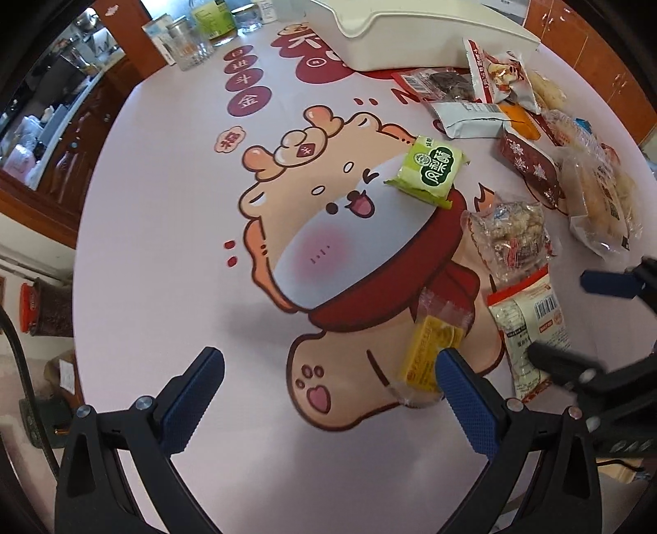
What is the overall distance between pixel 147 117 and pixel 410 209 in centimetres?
42.8

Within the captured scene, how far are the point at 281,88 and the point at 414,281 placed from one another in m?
0.256

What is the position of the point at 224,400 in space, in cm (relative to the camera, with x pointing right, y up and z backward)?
(-7.3, -8.7, -15.6)

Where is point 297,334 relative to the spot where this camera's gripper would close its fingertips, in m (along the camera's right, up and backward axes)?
(-0.019, -0.002, -0.030)

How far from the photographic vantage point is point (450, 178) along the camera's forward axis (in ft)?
0.506

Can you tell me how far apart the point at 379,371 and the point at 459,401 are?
2.79 inches

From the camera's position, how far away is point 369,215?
174 millimetres

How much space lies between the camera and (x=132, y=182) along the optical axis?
0.748 ft

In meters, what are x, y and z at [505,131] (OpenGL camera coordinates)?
(0.164, 0.134, -0.158)

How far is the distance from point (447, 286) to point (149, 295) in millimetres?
240

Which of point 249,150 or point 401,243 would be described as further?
point 249,150

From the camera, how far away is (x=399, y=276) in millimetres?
161

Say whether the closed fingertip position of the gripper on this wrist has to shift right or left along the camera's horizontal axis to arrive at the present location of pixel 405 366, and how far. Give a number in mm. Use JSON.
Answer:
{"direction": "right", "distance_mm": 44}

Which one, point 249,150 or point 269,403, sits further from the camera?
point 249,150

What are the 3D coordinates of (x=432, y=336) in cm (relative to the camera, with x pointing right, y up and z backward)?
(5.9, -3.3, -13.1)

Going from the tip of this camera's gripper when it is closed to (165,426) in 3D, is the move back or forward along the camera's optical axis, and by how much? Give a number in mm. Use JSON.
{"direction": "back", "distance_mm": 75}

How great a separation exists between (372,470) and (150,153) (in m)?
0.402

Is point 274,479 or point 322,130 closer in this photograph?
point 274,479

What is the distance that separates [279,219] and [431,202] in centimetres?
11.4

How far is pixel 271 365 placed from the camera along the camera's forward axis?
0.517 ft

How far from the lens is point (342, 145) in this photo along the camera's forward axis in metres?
0.193

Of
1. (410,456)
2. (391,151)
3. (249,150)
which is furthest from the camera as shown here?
(249,150)

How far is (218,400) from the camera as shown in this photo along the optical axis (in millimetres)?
156

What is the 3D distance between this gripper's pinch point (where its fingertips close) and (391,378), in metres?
0.052

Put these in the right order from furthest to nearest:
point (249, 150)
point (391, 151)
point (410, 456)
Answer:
point (249, 150) → point (391, 151) → point (410, 456)

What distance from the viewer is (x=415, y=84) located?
8.07 inches

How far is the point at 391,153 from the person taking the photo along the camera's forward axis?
0.185m
